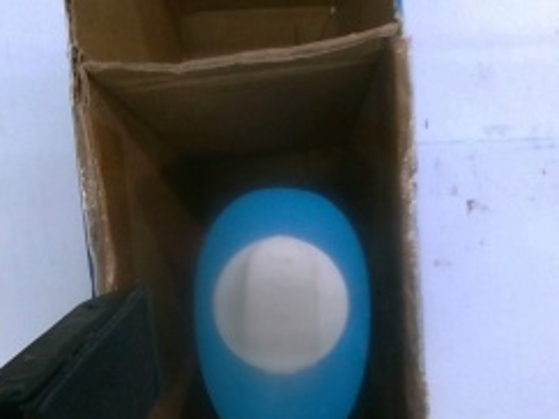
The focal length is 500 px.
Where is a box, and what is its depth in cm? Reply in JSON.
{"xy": [240, 97], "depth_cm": 18.3}
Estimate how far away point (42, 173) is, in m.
0.319
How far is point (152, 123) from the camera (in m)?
0.200
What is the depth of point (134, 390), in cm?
8.8
